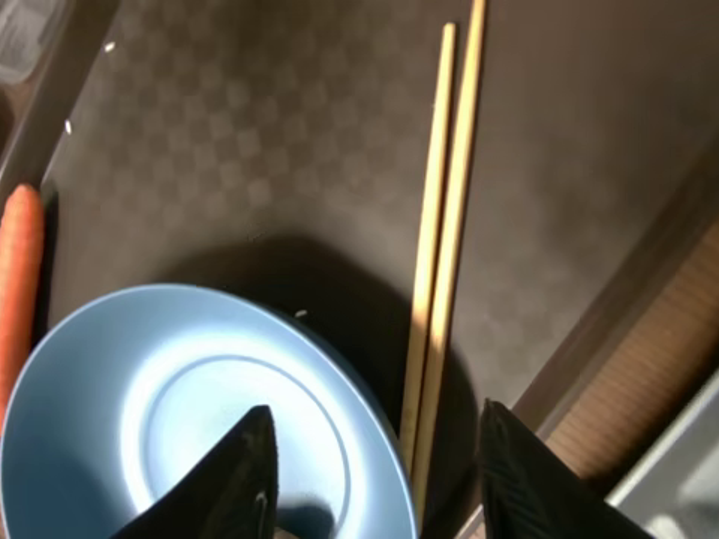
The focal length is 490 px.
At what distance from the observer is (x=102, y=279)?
10.67 inches

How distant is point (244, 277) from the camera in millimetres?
245

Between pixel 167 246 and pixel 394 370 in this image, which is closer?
pixel 394 370

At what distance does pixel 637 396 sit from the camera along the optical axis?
195mm

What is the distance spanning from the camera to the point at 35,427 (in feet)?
0.782

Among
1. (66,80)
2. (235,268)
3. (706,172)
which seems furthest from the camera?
(66,80)

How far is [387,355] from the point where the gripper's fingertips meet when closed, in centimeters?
13.1

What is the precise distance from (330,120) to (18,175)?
0.610 ft

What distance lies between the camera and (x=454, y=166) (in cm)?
20.8

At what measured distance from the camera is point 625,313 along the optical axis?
193mm

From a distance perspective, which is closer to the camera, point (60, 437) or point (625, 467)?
point (625, 467)

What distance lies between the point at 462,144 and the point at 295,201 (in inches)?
3.22

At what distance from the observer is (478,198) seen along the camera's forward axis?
208 millimetres

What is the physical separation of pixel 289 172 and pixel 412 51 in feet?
0.257

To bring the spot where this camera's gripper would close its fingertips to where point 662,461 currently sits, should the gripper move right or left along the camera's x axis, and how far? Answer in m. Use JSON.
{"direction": "right", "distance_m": 0.100}

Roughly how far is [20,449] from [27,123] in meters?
0.170

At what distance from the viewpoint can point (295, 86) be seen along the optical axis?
0.751 feet

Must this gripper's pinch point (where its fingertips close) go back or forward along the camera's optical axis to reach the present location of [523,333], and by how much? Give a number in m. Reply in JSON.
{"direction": "forward", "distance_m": 0.112}

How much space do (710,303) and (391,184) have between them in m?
0.139

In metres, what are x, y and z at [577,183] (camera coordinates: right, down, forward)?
(0.090, -0.036, 0.196)

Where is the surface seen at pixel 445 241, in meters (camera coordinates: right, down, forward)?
(0.038, -0.012, 0.212)

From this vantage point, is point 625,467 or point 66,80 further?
point 66,80

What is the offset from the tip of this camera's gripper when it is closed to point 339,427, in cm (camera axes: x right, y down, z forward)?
(-1.4, 4.0, 13.6)

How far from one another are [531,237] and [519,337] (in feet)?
0.143

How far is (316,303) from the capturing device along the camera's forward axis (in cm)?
23.4

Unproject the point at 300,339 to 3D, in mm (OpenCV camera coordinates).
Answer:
(-24, 28, 201)

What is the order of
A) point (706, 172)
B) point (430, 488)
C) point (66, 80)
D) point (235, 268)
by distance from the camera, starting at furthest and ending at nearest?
point (66, 80) → point (235, 268) → point (430, 488) → point (706, 172)
